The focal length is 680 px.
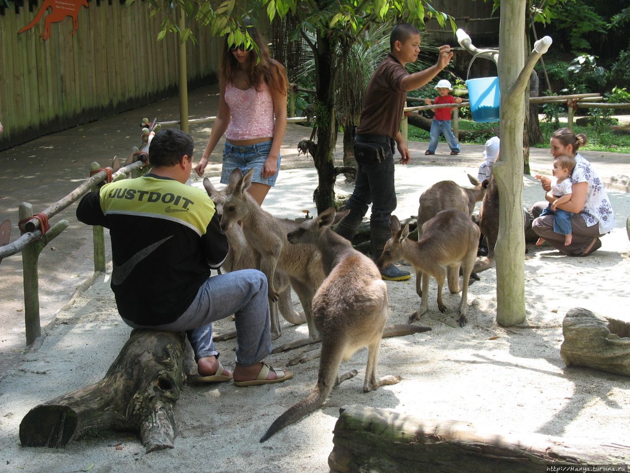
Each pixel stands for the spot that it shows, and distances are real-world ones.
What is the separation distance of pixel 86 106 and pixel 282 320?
10.6 meters

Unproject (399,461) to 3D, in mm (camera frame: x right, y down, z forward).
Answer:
(337, 898, 2713)

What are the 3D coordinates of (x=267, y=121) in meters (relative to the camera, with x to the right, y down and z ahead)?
(-0.35, -0.85, 5.04)

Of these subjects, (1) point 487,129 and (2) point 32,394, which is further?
(1) point 487,129

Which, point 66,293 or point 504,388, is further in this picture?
point 66,293

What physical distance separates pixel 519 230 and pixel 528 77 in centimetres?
104

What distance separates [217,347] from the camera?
4652mm

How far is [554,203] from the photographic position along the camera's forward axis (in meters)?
6.31

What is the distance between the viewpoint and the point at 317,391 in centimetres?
343

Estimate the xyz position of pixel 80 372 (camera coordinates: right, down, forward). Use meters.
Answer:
(-1.42, 0.82, 4.12)

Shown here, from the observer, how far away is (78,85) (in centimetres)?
1384

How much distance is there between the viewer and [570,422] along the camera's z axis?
3322 millimetres

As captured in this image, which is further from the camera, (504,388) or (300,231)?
(300,231)

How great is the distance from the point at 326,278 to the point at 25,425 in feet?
6.10

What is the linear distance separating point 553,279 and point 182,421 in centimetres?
364

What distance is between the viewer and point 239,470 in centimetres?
297

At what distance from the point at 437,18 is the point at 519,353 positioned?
8.16 ft

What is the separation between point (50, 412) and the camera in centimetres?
313

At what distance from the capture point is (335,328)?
3516 mm

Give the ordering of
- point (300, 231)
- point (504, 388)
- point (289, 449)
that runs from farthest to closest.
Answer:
point (300, 231), point (504, 388), point (289, 449)

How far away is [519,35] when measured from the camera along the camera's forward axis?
14.9 feet

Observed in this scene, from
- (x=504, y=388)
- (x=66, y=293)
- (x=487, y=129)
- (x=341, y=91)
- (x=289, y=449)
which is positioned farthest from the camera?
(x=487, y=129)

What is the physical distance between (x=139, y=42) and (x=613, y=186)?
1055cm
